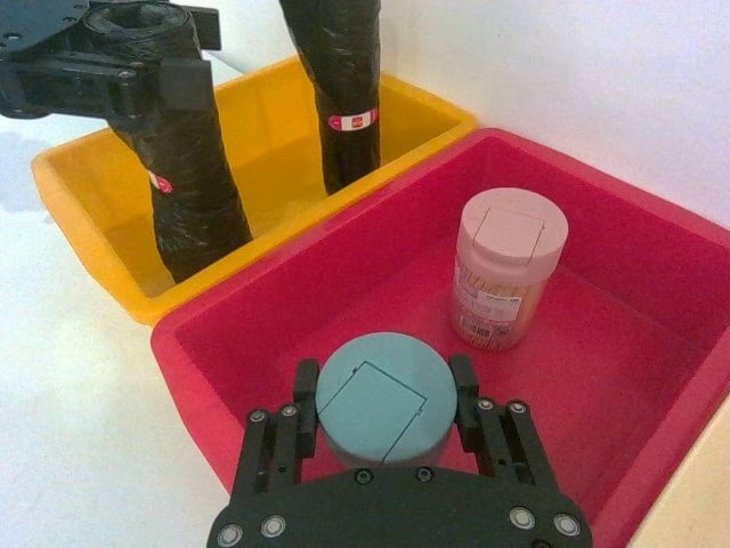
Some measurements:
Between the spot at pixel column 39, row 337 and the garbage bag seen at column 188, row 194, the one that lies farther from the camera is the spot at pixel column 39, row 337.
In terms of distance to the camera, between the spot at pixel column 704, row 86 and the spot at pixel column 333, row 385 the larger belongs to the spot at pixel column 704, row 86.
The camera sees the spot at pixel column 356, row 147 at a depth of 302 millimetres.
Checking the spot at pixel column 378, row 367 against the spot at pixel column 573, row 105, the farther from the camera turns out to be the spot at pixel column 573, row 105.
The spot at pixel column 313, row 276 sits 238 millimetres from the camera.
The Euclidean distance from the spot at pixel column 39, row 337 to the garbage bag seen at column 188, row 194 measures 148 millimetres.
